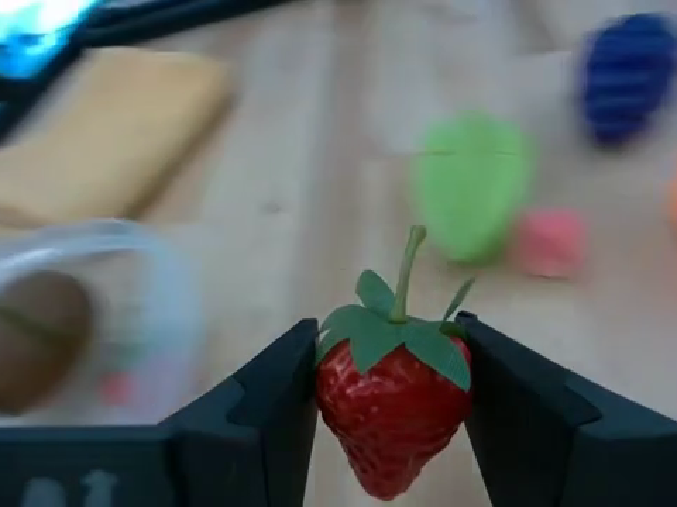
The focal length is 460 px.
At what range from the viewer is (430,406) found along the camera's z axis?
81mm

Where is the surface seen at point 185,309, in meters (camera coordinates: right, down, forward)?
(-0.059, 0.022, 0.177)

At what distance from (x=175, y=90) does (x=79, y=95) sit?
3.56 inches

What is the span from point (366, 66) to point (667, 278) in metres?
0.258

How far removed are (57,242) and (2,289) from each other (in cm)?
3.6

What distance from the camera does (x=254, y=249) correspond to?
248mm

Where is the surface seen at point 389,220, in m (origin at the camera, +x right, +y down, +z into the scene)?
(0.026, -0.017, 0.236)

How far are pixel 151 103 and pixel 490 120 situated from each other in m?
0.251

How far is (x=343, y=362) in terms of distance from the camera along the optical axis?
0.277 ft

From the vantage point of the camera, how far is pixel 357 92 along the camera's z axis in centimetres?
33.0

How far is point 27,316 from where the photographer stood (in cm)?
18.5

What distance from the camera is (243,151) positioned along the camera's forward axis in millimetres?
318

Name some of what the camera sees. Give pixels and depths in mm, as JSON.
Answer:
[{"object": "red toy strawberry", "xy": [392, 387], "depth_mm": 80}]

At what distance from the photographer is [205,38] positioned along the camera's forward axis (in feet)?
1.611

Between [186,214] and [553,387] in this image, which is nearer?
[553,387]

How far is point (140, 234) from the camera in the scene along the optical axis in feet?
0.674

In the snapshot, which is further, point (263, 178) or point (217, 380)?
point (263, 178)

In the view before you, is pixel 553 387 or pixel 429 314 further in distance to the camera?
pixel 429 314
